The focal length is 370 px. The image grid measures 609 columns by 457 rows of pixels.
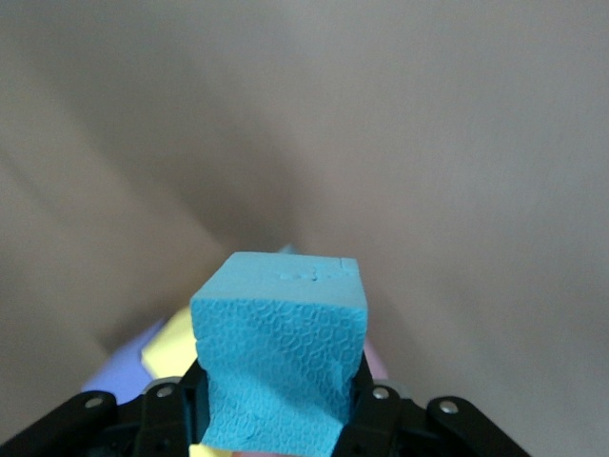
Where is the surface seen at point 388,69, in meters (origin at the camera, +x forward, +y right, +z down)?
(0.241, 0.053, -0.107)

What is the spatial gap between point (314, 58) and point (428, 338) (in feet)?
0.75

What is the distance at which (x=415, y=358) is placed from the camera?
0.30m

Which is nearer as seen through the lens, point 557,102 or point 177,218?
point 557,102

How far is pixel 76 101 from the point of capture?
0.917 feet

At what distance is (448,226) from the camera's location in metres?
0.27

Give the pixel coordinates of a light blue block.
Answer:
[282, 343]

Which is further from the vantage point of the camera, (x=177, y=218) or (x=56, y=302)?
(x=56, y=302)

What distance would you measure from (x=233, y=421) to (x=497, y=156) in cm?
22.7

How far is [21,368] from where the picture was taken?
0.38 metres

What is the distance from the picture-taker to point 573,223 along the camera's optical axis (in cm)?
25.3

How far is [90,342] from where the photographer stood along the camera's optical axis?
1.150 ft

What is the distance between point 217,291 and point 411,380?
0.798 ft

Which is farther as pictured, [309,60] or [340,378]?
[309,60]

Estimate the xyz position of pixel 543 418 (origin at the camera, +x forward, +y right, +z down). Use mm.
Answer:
(303, 196, 154)

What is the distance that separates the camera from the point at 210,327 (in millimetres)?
123

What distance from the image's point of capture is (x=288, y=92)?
0.25m

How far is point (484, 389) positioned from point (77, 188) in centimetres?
37.6
